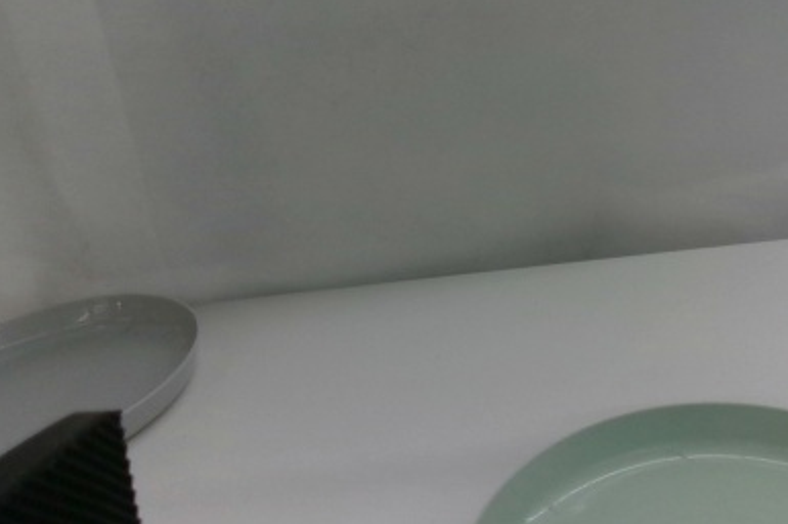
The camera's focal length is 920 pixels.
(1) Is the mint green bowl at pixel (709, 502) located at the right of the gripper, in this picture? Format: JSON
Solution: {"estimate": true}
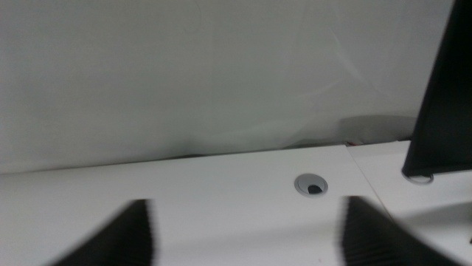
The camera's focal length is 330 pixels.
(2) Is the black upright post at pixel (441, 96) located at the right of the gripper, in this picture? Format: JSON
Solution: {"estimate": true}
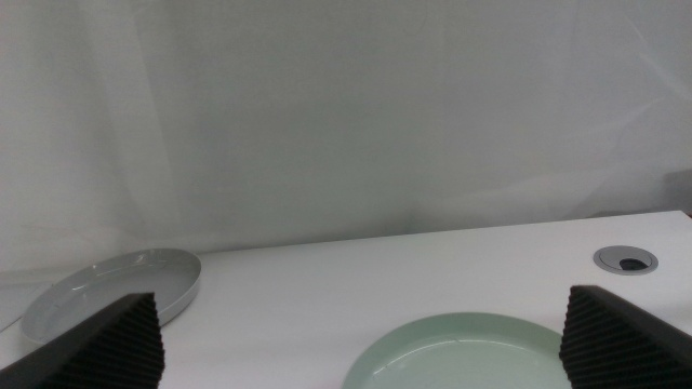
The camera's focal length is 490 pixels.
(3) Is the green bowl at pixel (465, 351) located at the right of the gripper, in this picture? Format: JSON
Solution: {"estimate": true}
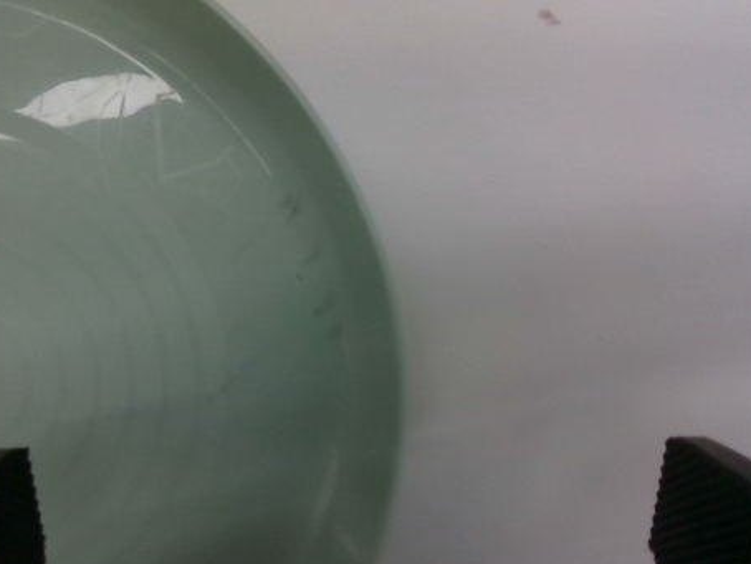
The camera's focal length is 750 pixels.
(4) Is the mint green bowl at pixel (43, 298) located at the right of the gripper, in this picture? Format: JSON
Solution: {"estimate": false}
